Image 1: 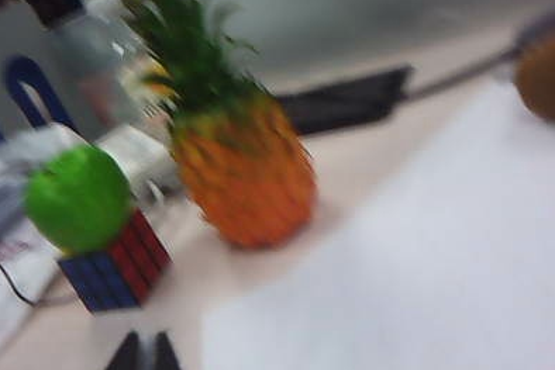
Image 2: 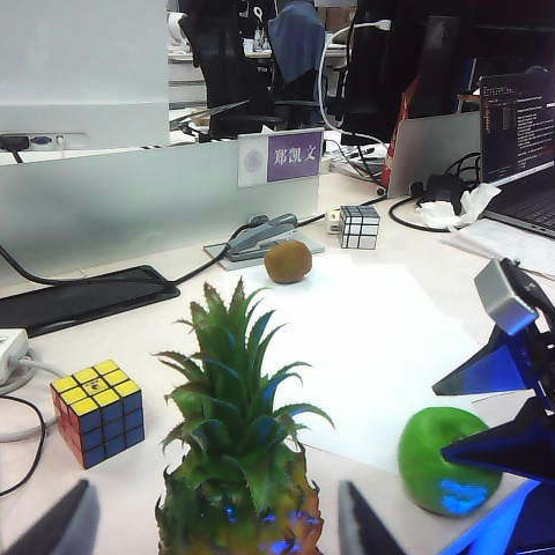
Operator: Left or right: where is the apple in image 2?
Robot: right
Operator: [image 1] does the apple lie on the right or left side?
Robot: left
